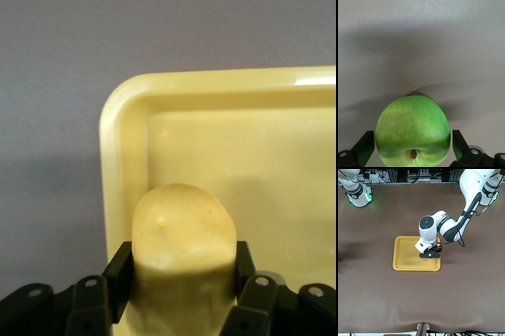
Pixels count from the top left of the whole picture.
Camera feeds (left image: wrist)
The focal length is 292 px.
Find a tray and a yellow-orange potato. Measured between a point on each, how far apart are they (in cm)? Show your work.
Tray: at (321, 171), depth ≈ 21.7 cm
Yellow-orange potato: at (180, 223), depth ≈ 13.4 cm
Offset across the image ≈ 10.1 cm
Depth offset = 21.7 - 13.4 = 8.3 cm
Straight-line distance = sqrt(offset across the image^2 + depth offset^2) = sqrt(10.1^2 + 8.3^2) = 13.1 cm
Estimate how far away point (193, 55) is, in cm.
21.6
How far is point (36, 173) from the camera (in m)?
0.238
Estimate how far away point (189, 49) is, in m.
0.215
